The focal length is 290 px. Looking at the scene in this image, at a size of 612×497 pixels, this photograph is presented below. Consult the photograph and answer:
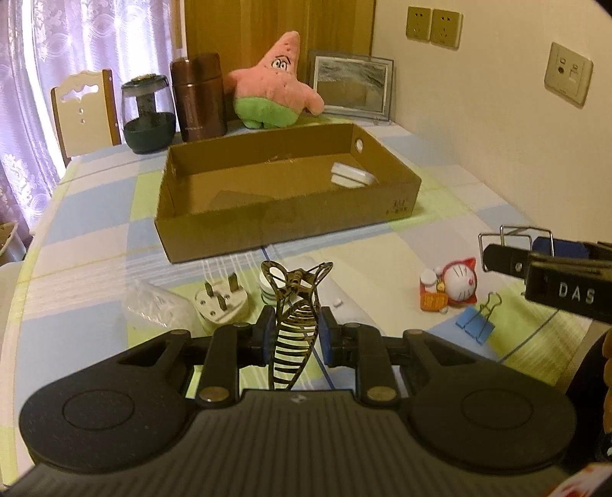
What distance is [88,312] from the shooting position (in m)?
0.253

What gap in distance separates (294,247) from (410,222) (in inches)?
6.72

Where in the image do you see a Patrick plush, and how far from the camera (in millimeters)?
[274, 91], 533 millimeters

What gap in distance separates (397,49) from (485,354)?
0.704m

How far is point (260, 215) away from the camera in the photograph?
0.307 meters

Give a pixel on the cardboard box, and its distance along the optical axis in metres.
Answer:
(283, 213), 0.316 metres

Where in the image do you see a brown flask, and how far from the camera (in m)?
(199,99), 0.509 m

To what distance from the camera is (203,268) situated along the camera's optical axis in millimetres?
317

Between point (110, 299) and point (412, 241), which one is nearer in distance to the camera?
point (110, 299)

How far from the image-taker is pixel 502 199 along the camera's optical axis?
446 mm

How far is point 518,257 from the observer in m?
0.136

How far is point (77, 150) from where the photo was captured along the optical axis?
0.981 metres

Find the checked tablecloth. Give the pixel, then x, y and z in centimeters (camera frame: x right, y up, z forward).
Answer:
[95, 213], at (-33.1, 4.8, 38.1)

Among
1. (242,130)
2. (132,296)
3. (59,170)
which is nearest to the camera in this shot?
(132,296)

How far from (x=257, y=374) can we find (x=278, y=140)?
0.380m

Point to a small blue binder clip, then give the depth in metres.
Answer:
(476, 325), 0.246 metres

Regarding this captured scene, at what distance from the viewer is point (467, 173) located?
50.6 centimetres

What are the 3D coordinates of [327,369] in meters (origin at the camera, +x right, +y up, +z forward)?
(0.026, -0.112, 0.235)

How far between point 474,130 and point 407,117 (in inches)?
8.13

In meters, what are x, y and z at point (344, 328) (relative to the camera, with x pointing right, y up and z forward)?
(0.017, -0.032, 0.103)

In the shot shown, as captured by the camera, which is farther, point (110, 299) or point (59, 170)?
point (59, 170)

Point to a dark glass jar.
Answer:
(147, 111)

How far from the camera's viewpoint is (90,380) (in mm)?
53
